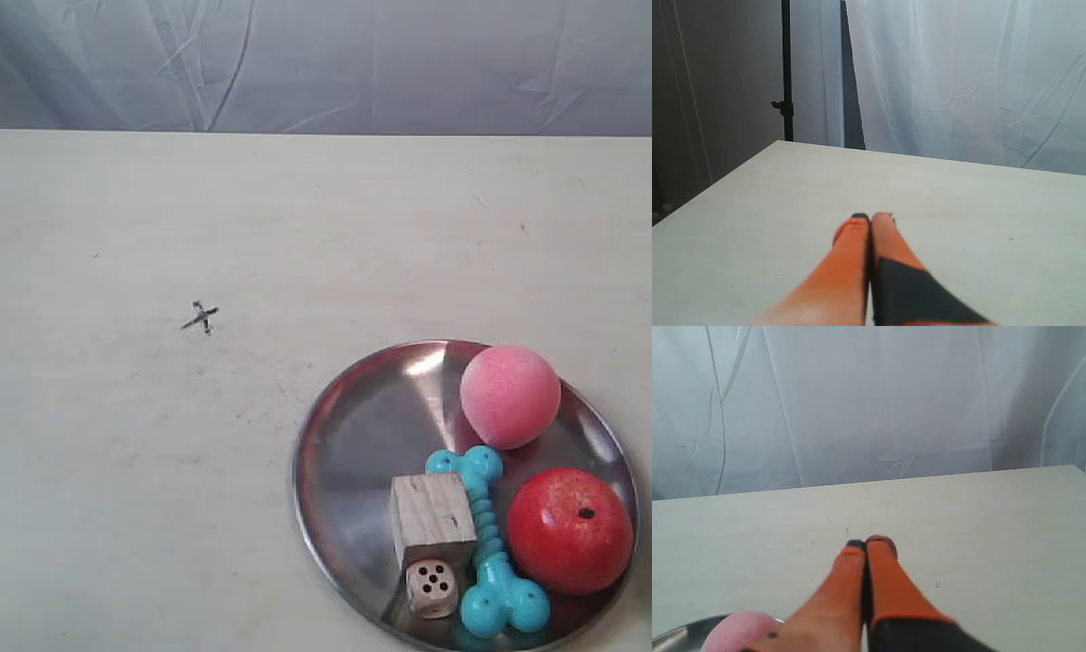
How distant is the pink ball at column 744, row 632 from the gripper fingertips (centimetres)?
23.8 cm
